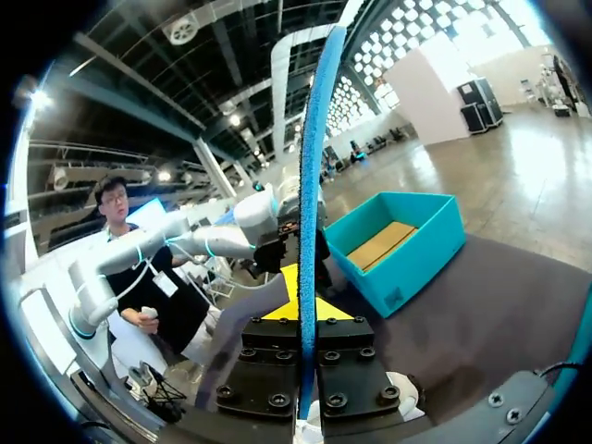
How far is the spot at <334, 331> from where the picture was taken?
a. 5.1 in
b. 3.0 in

b.

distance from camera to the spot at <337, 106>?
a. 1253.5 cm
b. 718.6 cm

b.

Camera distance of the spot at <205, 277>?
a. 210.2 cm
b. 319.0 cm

b.

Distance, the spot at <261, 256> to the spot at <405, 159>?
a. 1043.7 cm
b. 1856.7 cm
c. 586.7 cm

c.

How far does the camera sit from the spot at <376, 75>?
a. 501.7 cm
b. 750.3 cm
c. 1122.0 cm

a.

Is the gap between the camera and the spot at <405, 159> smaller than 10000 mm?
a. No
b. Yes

b.

